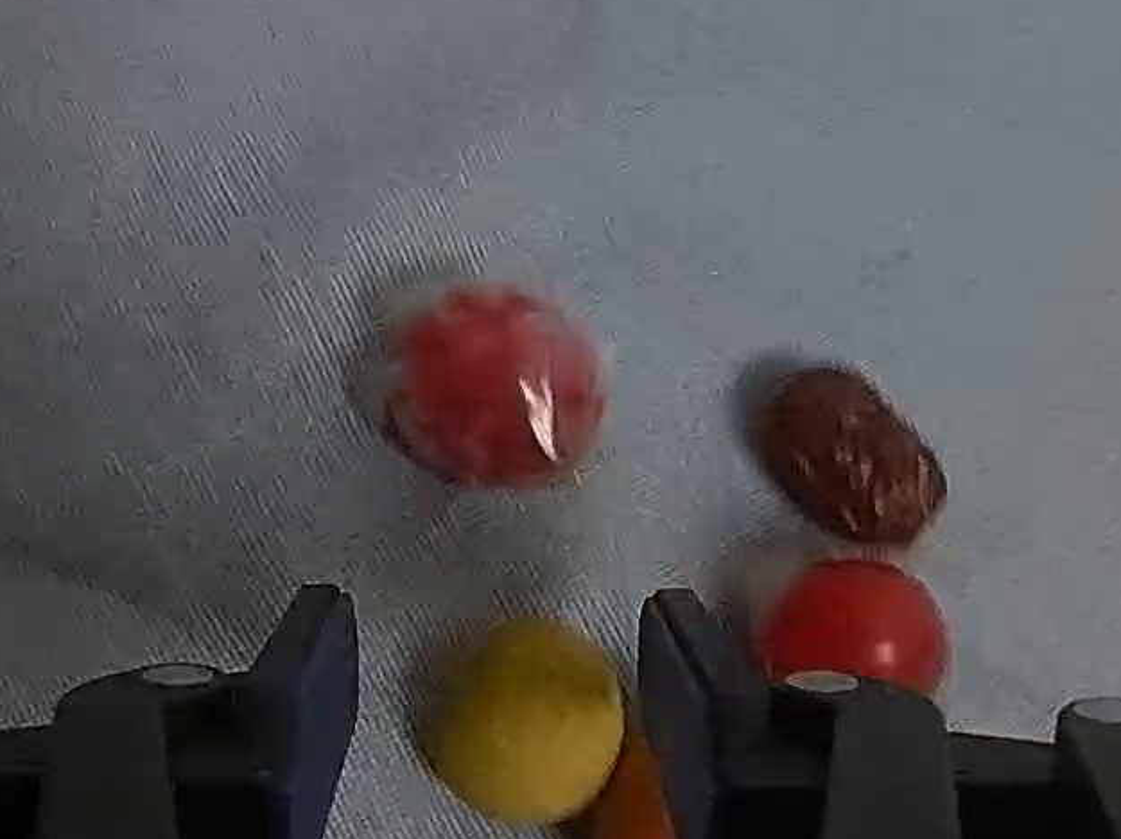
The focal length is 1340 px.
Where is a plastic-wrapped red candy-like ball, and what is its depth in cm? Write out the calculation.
Location: (494, 386)
Opposite edges: (386, 386), (603, 386)
Size in the image = 603 - 386 = 217 px
Physical size ≈ 3.1 cm
Depth = focal length * physical size / size in the image = 1340 * 3.1 / 217 = 19.1 cm
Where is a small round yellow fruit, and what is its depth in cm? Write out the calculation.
Location: (524, 717)
Opposite edges: (486, 816), (564, 621)
Size in the image = sqrt((564 - 486)^2 + (816 - 621)^2) = 210 px
Physical size ≈ 2.9 cm
Depth = focal length * physical size / size in the image = 1340 * 2.9 / 210 = 18.5 cm
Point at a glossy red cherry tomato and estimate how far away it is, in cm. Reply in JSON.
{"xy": [856, 624], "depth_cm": 18.5}
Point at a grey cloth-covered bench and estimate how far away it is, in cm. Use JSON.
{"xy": [9, 33], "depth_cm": 20.7}
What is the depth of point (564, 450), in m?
0.187
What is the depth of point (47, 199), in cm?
20.1
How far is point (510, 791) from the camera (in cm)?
17.4
